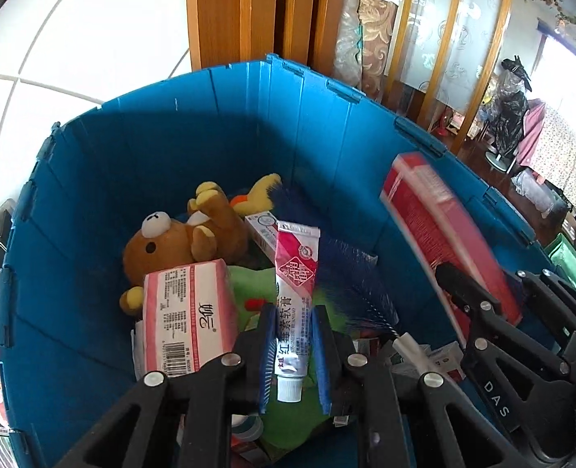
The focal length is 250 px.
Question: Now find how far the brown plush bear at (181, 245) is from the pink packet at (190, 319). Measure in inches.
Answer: I'd say 4.5 inches.

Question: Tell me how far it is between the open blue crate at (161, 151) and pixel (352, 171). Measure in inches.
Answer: roughly 13.1 inches

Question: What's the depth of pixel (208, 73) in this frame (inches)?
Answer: Maybe 14.0 inches.

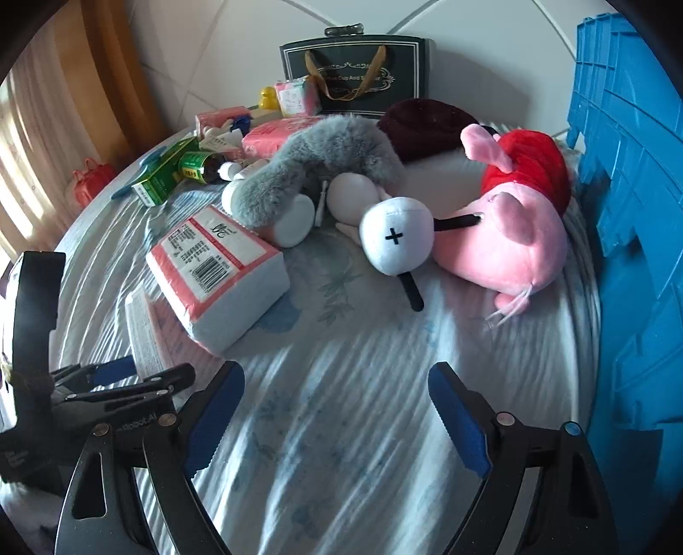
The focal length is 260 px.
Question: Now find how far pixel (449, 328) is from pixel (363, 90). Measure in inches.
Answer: I'd say 17.3 inches.

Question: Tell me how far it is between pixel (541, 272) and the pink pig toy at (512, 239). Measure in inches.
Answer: roughly 1.3 inches

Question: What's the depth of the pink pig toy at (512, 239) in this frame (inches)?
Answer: Maybe 5.4 inches.

